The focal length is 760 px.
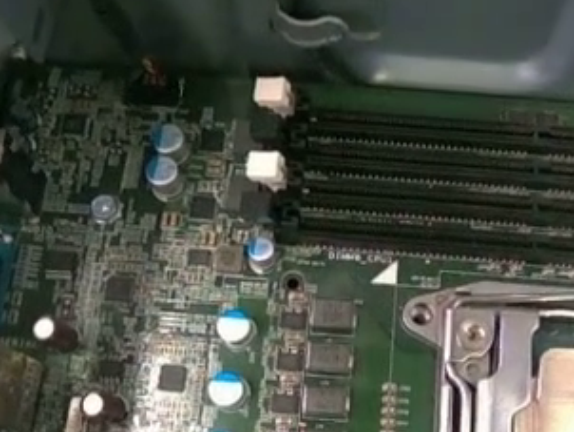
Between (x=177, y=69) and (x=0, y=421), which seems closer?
(x=0, y=421)

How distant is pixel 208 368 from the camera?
182 millimetres

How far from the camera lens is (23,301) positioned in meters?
0.192

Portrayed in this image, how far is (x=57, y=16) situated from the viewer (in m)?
0.190

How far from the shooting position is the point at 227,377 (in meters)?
0.172

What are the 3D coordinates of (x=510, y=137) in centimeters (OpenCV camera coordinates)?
(5.9, -2.0, 19.5)

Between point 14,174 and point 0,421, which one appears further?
point 14,174

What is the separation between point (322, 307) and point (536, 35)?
0.280 feet

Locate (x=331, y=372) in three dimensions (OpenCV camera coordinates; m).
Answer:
(0.011, 0.037, 0.175)

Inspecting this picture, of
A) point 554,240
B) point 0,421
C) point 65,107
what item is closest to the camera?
point 0,421

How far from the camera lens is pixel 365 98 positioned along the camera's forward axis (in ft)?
0.670

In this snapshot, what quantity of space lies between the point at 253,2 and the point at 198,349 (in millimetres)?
84

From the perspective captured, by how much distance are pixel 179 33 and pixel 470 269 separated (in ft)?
0.309

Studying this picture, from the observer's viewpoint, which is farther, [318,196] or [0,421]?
[318,196]

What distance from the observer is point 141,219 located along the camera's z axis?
19.7cm

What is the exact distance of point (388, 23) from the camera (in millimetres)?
190

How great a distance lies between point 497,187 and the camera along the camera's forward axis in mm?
192

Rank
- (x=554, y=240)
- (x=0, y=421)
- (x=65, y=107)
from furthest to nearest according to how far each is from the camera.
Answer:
(x=65, y=107), (x=554, y=240), (x=0, y=421)

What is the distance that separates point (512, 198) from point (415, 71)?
44mm

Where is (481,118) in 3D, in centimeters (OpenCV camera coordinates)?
(5.2, -2.6, 19.9)

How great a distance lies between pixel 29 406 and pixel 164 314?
0.037 metres

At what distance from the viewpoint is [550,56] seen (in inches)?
7.48

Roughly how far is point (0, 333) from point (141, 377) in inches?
1.44
